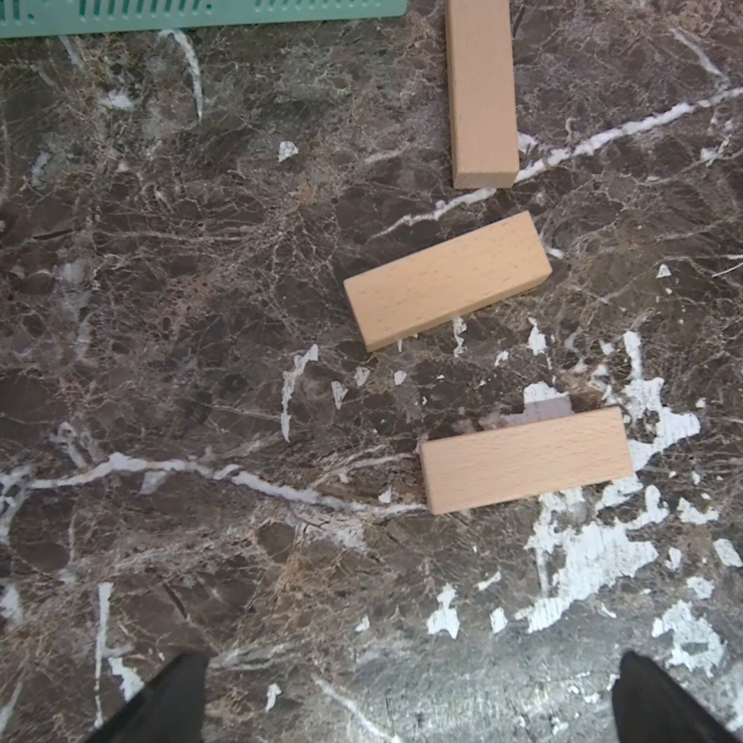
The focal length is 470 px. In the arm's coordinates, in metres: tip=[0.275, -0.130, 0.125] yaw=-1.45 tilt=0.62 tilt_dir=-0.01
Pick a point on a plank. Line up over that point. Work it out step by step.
Plank: at (488, 265)
Where the gripper would land: (388, 578)
Error right in the image: about 0.044 m
Error up in the image: about 0.129 m
Image right, in the arm's axes = (cos(yaw), sin(yaw)) = (cos(-1.45), sin(-1.45)) = (0.121, -0.993)
Image up, in the arm's axes = (-sin(yaw), cos(yaw)) = (0.993, 0.121)
Move = error right * image right + error up * image up = 0.044 * (0.121, -0.993) + 0.129 * (0.993, 0.121) = (0.133, -0.028) m
New position = tip + move = (0.275, -0.130) + (0.133, -0.028) = (0.408, -0.158) m
Distance to move = sqrt(0.133^2 + (-0.028)^2) = 0.136 m
Lined up to begin with (within 0.02 m)? 0.136 >= 0.02, so no
